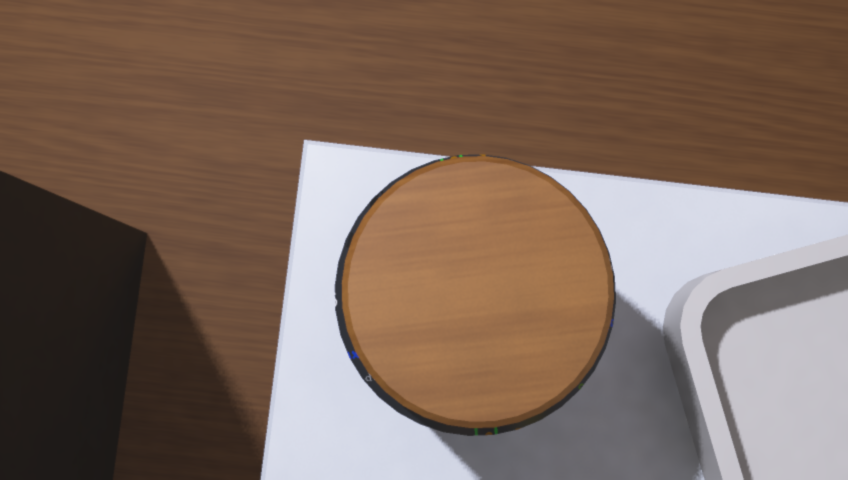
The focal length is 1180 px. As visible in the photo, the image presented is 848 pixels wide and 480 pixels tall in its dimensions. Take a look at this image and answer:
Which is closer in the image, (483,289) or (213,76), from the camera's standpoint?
(483,289)

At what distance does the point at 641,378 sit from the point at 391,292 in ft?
0.546

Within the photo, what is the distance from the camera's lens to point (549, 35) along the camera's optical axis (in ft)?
4.249

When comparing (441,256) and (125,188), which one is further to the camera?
(125,188)

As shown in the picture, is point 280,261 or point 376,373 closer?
point 376,373

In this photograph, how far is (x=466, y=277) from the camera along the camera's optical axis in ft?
1.161

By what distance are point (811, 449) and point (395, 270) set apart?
0.218 meters

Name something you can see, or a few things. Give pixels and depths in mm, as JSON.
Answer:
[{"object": "jar", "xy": [475, 295], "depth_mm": 353}]

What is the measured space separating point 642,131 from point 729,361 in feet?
2.727

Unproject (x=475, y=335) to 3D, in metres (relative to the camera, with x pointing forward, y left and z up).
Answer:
(0.352, -0.015, -0.028)

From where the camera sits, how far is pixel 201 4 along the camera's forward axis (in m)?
1.299

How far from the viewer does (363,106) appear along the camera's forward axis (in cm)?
128.8

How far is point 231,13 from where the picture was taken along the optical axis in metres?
1.298

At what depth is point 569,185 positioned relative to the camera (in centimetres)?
48.9

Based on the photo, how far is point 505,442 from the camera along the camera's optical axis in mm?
479

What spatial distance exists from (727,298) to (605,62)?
2.766 ft

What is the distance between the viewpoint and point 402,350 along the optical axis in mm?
352

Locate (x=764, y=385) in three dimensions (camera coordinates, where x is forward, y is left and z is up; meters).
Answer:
(0.478, -0.138, -0.059)
